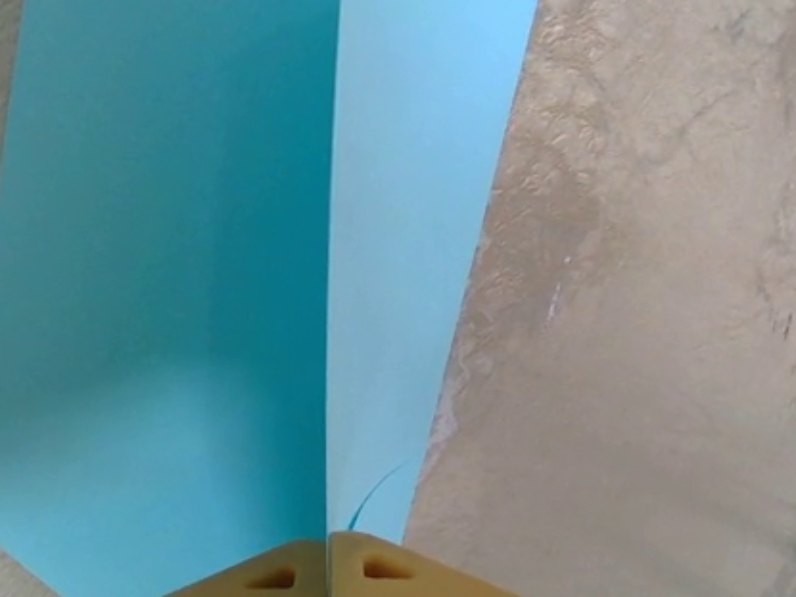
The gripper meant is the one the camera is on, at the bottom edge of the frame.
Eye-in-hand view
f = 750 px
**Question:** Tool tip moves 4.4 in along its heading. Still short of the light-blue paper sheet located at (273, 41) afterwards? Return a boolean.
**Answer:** False

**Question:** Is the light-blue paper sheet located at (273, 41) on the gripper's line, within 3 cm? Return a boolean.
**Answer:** False

